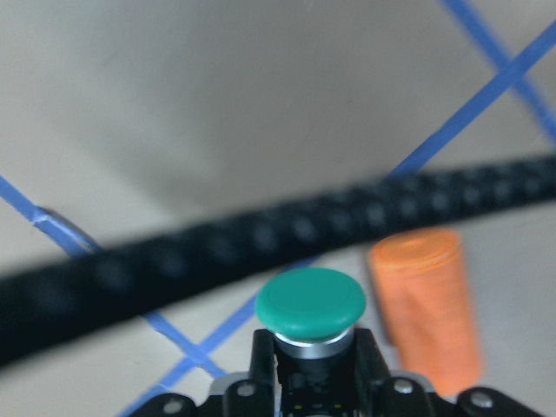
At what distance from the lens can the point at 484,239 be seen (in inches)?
9.91

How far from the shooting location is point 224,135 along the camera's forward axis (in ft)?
0.766

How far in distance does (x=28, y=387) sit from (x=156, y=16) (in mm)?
258

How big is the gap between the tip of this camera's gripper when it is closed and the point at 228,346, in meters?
0.124

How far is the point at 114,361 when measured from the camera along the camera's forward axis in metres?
0.271

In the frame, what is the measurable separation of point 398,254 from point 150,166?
6.02 inches

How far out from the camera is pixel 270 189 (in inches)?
9.53

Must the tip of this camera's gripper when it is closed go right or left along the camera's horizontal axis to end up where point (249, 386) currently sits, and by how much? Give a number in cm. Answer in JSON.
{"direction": "left", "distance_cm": 2.1}

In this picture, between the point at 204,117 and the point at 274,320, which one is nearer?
the point at 274,320

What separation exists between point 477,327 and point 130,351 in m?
0.231

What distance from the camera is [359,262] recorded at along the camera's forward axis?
0.255 meters

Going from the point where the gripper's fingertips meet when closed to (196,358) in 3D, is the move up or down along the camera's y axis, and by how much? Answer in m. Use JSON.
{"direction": "down", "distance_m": 0.042}

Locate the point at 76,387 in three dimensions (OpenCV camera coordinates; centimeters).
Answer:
(-14.0, 12.2, 27.6)

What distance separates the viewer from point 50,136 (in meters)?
0.233

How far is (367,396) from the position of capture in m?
0.123

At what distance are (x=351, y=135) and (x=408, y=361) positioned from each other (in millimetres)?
139

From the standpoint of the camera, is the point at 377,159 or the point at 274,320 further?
the point at 377,159

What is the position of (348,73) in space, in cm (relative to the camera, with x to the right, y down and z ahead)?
(3.8, -7.6, 22.5)

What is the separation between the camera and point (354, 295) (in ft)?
0.472

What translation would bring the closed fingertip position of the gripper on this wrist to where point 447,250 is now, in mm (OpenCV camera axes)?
(82, -35, 67)

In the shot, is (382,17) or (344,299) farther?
(382,17)

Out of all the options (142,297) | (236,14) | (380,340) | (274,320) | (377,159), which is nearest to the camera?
(274,320)

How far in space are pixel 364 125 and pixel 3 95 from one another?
0.206m

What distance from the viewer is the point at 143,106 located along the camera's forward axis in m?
0.229

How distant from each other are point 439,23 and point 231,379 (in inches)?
8.15

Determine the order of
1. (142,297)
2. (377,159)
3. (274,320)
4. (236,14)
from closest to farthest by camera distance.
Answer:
(274,320)
(142,297)
(236,14)
(377,159)

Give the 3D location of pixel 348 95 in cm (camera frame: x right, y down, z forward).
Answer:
(3.9, -6.5, 22.9)
